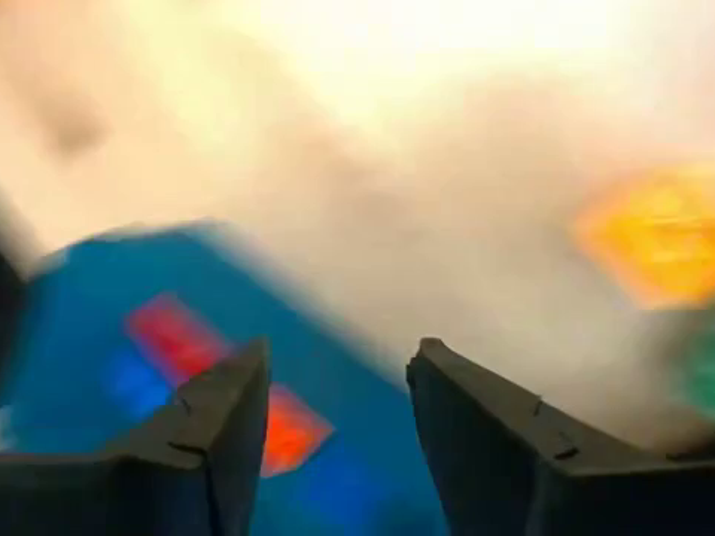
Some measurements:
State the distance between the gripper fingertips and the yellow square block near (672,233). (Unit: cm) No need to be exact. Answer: 11 cm away.
